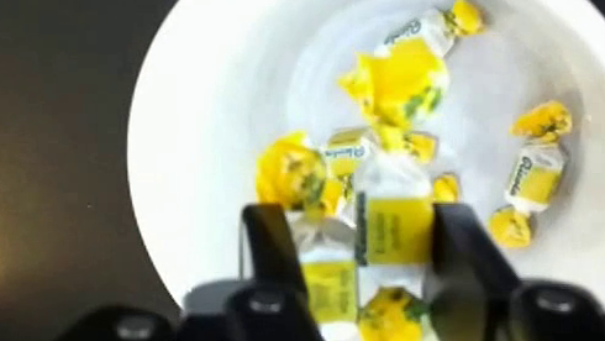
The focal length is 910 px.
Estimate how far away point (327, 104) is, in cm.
33.2
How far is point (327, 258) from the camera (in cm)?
17.7
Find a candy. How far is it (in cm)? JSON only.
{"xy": [545, 122], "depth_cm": 29.1}
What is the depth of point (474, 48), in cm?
30.1
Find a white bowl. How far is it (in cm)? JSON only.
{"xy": [298, 1], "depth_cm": 29.8}
